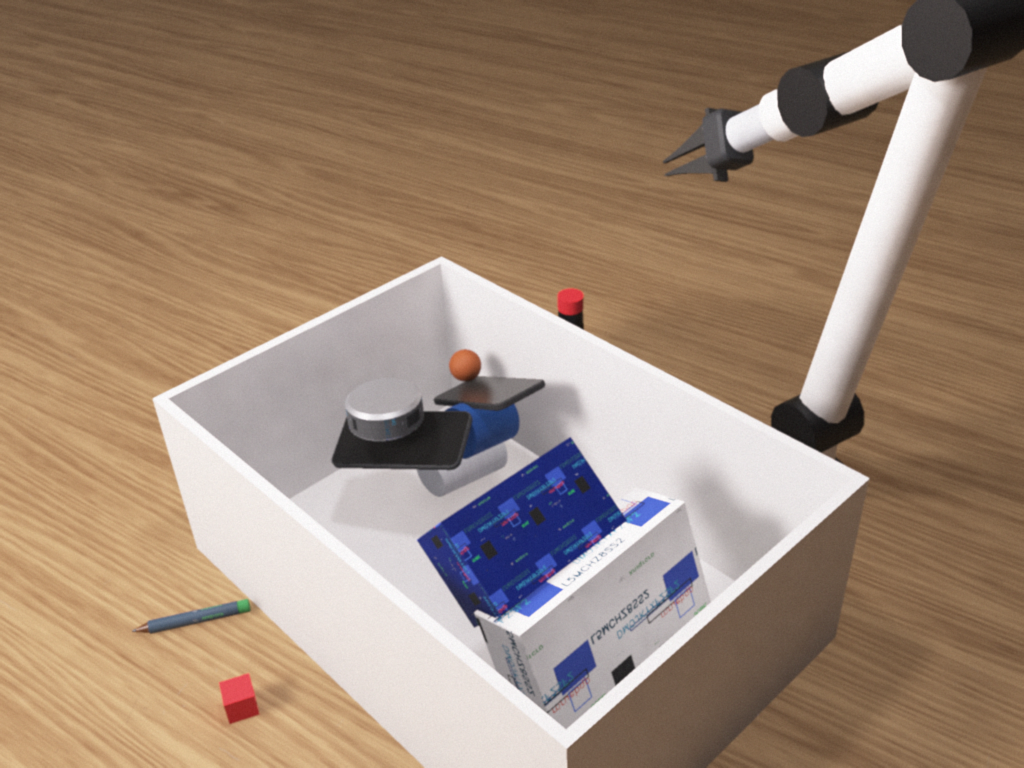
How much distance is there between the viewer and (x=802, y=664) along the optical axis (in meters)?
1.075

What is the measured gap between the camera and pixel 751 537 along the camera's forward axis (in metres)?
1.126

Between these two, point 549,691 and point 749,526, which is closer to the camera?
point 549,691

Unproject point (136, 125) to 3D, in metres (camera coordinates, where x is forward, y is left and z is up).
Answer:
(2.282, 0.798, 0.549)

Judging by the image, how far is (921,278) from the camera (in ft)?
5.482

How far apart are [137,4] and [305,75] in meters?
0.816

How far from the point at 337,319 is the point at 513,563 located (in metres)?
0.431

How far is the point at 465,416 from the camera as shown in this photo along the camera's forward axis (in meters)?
1.197

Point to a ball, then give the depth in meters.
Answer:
[465,365], 1.291 meters

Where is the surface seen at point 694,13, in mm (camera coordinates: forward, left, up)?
(2728, -463, 941)

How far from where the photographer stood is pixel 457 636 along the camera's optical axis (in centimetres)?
113.2

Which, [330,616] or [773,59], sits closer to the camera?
[330,616]

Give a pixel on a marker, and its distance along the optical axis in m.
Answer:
[195,617], 1.155 m

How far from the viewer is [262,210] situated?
1.943 metres

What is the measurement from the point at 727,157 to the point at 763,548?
1.412 ft

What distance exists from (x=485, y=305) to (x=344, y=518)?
306mm

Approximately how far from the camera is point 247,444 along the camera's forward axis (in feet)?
4.034

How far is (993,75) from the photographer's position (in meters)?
2.322

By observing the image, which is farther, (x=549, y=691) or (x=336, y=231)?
(x=336, y=231)
